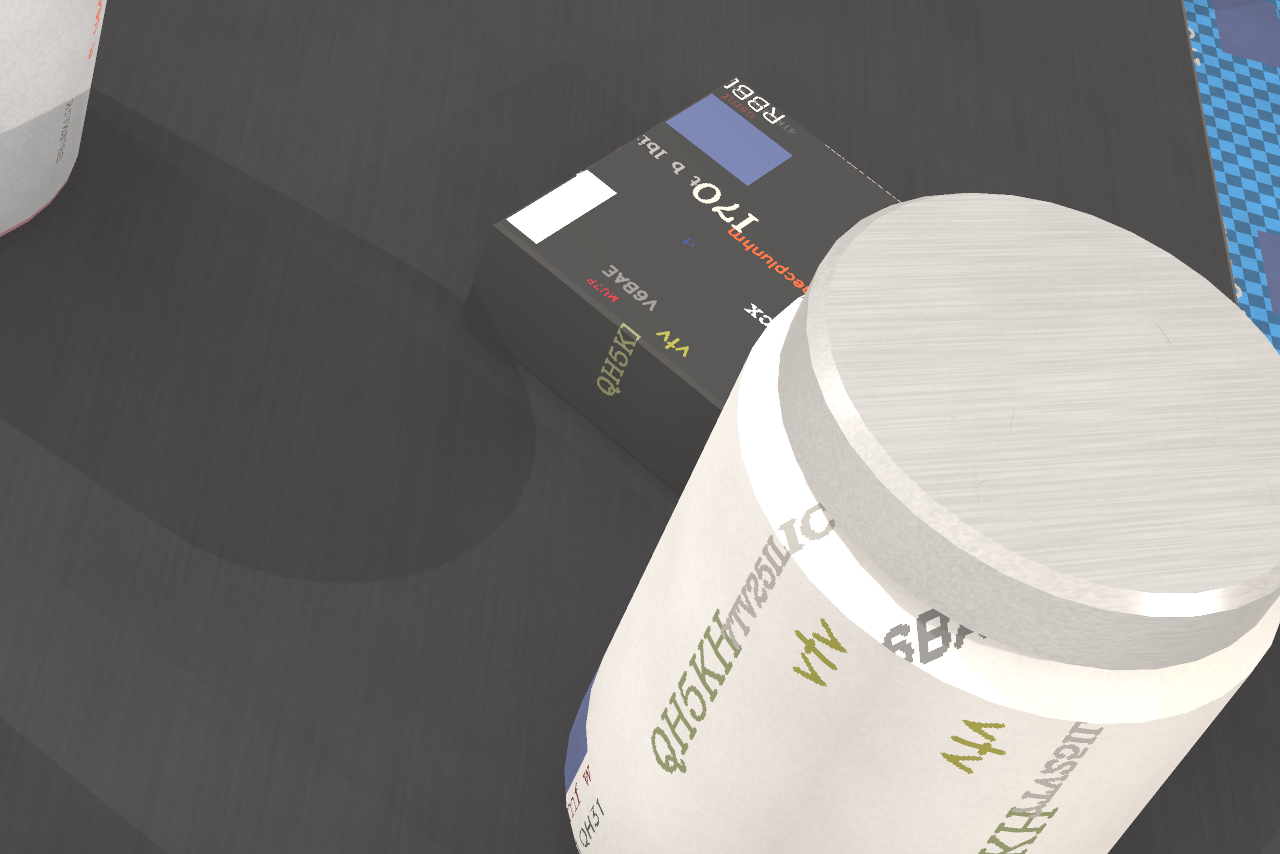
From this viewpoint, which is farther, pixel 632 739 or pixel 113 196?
pixel 113 196

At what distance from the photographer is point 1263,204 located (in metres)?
2.232

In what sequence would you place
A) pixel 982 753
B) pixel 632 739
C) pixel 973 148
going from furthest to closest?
1. pixel 973 148
2. pixel 632 739
3. pixel 982 753

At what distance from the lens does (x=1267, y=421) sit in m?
0.328

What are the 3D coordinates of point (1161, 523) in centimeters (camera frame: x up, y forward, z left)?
(-1.2, 30.8, -6.5)

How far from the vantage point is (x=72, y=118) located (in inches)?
16.80

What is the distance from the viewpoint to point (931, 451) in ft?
1.000

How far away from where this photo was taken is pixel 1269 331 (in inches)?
83.06

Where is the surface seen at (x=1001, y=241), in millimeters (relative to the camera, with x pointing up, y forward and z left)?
(25, 337, -49)

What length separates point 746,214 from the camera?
0.460 m

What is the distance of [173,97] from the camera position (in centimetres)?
47.1

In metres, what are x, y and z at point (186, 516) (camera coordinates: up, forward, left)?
(-0.015, 0.405, 0.074)

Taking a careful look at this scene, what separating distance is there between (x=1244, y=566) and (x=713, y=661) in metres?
0.071

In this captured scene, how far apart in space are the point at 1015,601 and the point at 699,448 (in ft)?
0.452

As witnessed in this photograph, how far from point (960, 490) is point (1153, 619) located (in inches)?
1.10

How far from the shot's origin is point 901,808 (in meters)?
0.325

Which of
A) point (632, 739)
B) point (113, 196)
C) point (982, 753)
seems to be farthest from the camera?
point (113, 196)

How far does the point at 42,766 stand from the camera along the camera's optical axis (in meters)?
0.366

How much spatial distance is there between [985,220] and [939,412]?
0.132 ft

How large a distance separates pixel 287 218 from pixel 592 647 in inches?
4.13

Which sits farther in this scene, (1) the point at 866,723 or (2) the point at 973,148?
(2) the point at 973,148

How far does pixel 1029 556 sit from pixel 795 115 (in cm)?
24.2
